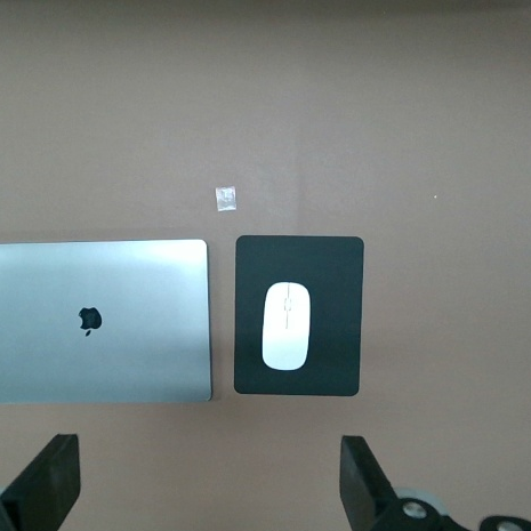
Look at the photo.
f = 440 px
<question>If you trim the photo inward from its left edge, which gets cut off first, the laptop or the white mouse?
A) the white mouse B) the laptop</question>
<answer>B) the laptop</answer>
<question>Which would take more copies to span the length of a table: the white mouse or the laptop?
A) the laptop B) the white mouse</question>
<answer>B) the white mouse</answer>
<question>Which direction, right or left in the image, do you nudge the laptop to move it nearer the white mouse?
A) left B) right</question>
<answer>B) right</answer>
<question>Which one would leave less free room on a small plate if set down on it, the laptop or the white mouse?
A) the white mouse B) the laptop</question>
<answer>B) the laptop</answer>
